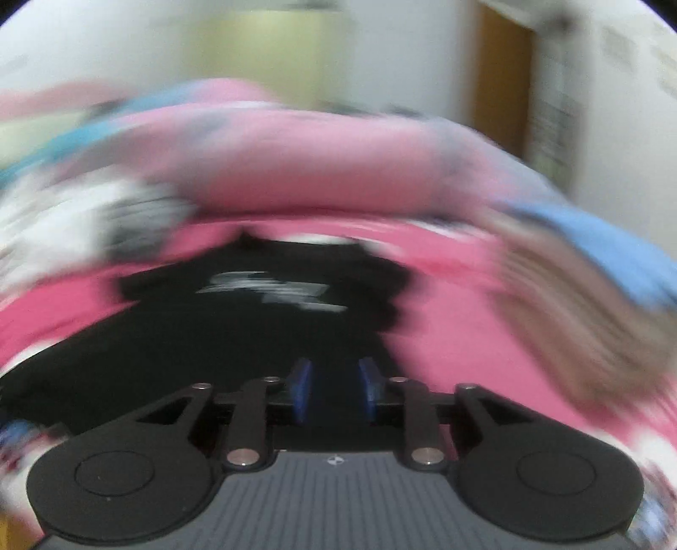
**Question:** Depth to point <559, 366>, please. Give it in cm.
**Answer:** About 28.8 centimetres.

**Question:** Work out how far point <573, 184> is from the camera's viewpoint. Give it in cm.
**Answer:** Point <573, 184> sits about 141.3 centimetres away.

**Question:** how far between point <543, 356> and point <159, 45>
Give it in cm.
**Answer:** I get 237.3 centimetres.

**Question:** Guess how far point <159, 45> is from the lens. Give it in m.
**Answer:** Its depth is about 1.325 metres.

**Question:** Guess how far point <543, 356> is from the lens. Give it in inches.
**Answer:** The depth is 12.7 inches.

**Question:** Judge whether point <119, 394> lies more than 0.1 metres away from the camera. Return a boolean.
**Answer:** True

